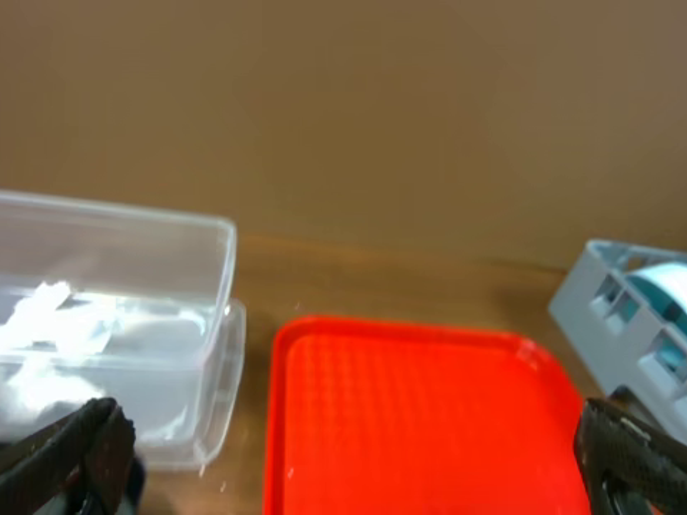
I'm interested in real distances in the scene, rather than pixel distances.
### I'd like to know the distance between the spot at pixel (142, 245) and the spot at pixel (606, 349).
About 47.9 cm, straight-line.

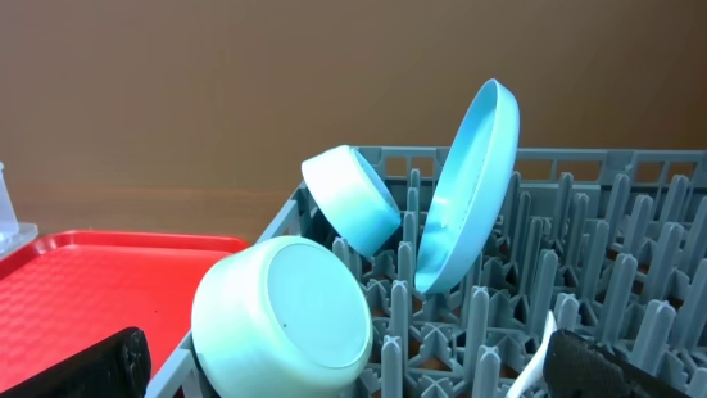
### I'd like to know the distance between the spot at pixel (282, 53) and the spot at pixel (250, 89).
About 7.3 cm, straight-line.

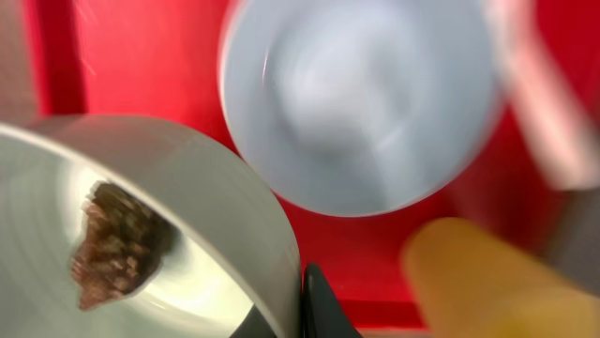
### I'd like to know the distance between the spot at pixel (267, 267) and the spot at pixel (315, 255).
About 14.3 cm, straight-line.

